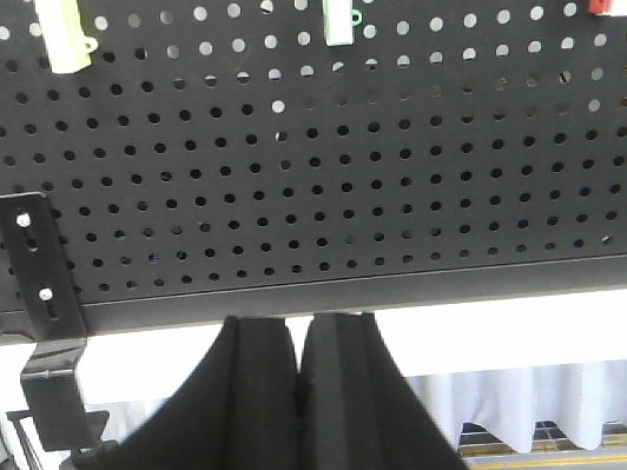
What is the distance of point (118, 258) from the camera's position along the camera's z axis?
1.078 feet

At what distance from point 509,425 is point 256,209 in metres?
1.159

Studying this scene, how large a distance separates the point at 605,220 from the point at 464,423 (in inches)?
44.49

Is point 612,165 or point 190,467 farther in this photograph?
point 612,165

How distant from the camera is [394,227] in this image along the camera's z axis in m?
0.325

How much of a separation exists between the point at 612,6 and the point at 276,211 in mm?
188

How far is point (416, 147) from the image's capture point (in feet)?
1.000

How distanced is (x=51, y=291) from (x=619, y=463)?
1336 millimetres

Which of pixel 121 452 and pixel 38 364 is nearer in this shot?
pixel 121 452

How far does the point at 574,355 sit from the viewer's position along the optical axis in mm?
333

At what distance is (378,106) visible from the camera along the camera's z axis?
0.968ft

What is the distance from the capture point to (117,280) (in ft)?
1.099

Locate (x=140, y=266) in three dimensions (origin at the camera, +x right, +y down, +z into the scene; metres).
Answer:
(-0.099, 0.018, 0.331)

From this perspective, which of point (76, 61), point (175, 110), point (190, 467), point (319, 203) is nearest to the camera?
point (190, 467)

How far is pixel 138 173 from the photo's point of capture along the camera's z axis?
307 mm

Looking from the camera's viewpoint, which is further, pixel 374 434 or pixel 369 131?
pixel 369 131

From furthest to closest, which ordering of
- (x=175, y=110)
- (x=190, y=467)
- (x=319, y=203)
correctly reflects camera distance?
(x=319, y=203), (x=175, y=110), (x=190, y=467)

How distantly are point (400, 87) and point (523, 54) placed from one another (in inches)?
2.43

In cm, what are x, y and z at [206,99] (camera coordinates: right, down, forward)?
(-5.4, -6.9, 29.0)

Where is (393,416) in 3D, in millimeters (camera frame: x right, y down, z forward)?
(11, 25, 82)

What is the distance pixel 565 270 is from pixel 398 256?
0.096 meters

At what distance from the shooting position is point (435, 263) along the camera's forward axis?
33.6cm

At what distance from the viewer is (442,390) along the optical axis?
1225 millimetres
